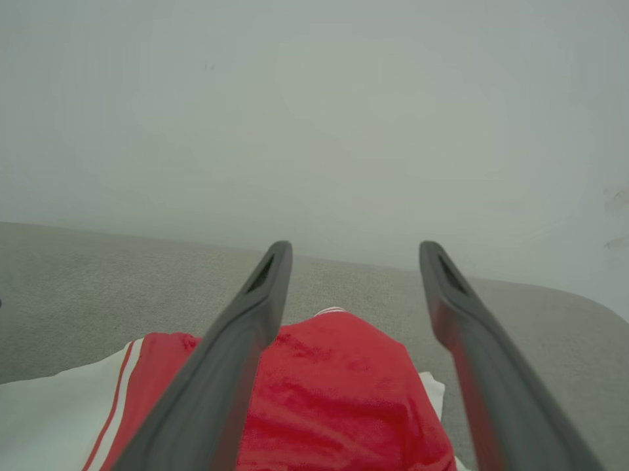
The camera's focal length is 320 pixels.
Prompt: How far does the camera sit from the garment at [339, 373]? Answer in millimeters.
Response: Roughly 219 mm.

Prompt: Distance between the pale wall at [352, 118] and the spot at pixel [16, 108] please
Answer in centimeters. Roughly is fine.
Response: Around 66 cm, point to point.

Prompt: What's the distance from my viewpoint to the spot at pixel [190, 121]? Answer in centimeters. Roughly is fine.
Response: It's about 59 cm away.

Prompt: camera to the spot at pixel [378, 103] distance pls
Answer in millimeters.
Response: It's about 511 mm away.

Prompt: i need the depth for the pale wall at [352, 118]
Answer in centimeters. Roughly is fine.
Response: The pale wall at [352, 118] sits about 53 cm away.

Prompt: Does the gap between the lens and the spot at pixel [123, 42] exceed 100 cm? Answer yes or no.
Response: No

